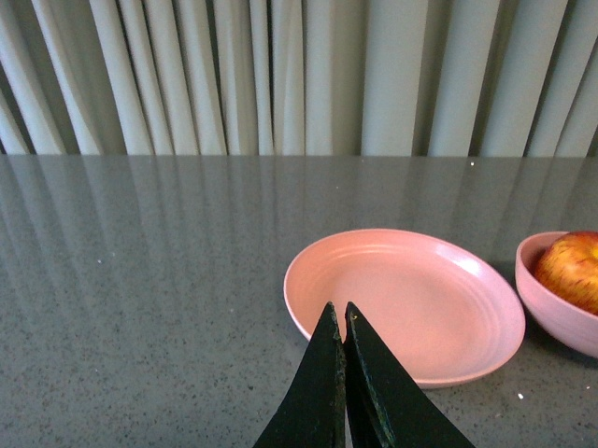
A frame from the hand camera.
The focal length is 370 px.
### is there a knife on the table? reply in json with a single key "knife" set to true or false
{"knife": false}

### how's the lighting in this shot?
soft and fairly even

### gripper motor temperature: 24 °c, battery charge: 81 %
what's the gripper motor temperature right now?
the gripper motor is at 24 °c.

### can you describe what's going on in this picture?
a shallow pink dish sits on a dark grey speckled surface, and to its right is a pink bowl with a reddish-yellow fruit in it, partly cut off by the edge of the frame. pale pleated curtains hang along the back. the dark pointed tips of a gripper reach in from the bottom.

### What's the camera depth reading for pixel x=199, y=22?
About 57.7 cm.

